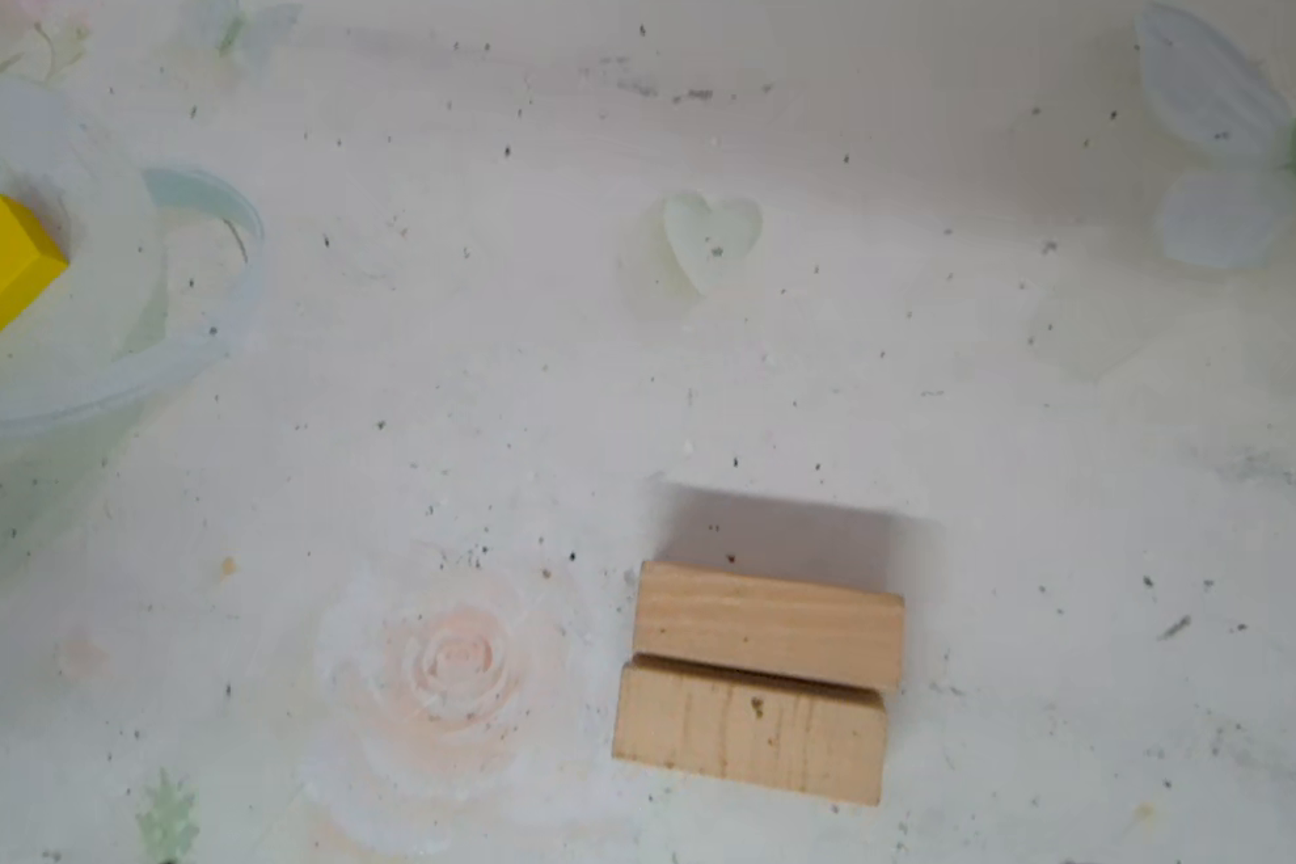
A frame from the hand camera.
(1) Length of the tan plank at pixel (792, 736) (longest side)? Answer in a sentence.
Solution: Lengthwise, the tan plank at pixel (792, 736) comes in at around 7.4 centimeters.
(2) Camera-to-tan plank at pixel (792, 736) range? Answer in a sentence.
Solution: The depth of the tan plank at pixel (792, 736) is 24.5 centimeters.
